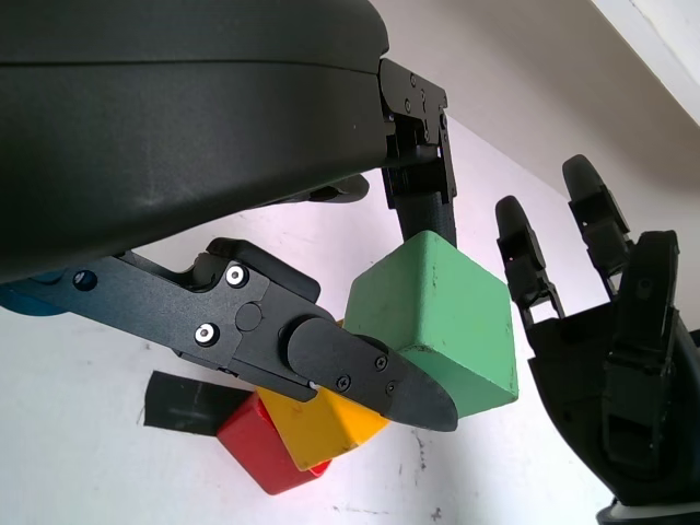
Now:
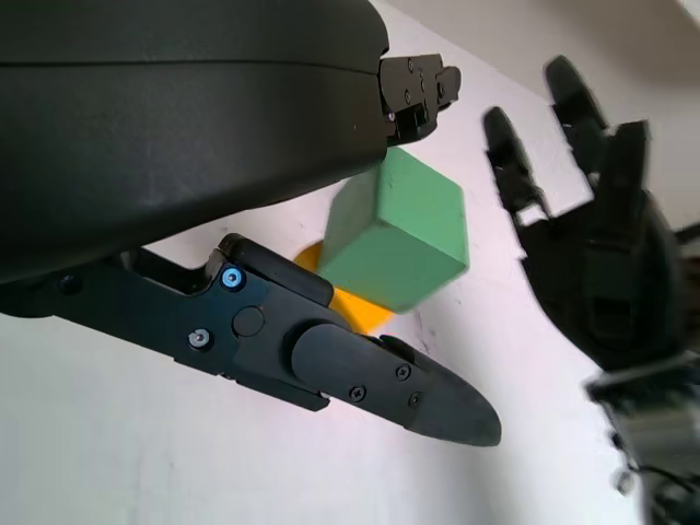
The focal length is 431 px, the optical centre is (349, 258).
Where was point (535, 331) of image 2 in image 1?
[539, 436]
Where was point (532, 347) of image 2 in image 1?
[535, 453]
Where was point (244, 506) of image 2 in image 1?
out of view
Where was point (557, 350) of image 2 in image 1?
[562, 459]
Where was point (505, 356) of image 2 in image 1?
[506, 462]
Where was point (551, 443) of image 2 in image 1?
out of view
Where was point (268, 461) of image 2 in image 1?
out of view
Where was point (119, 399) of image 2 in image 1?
[60, 487]
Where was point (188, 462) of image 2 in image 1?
out of view
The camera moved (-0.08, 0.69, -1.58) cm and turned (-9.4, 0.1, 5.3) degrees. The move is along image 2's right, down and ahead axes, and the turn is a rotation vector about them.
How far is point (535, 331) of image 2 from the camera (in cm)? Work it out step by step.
Match in image 1: (539, 436)
Lens distortion: small
With the camera's turn undone = (539, 436) rotated by (9.4, -0.1, -5.3) degrees = (541, 341)
Disparity in y = 341 - 331 = 10 px
Pixels from centre = 341 - 258 = 83 px
Depth = (focal length * move down - pixels from centre * move ahead) / disparity = (431 * 0.69 - 83 * (-1.58)) / 10 = (297.39 - (-131.14)) / 10 = 428.53 / 10 = 42.9 cm
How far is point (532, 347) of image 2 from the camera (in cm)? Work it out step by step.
Match in image 1: (535, 453)
Lens distortion: small
With the camera's turn undone = (535, 453) rotated by (9.4, -0.1, -5.3) degrees = (537, 356)
Disparity in y = 356 - 347 = 9 px, too small to triangulate
Depth by eye ~ 40.6 cm
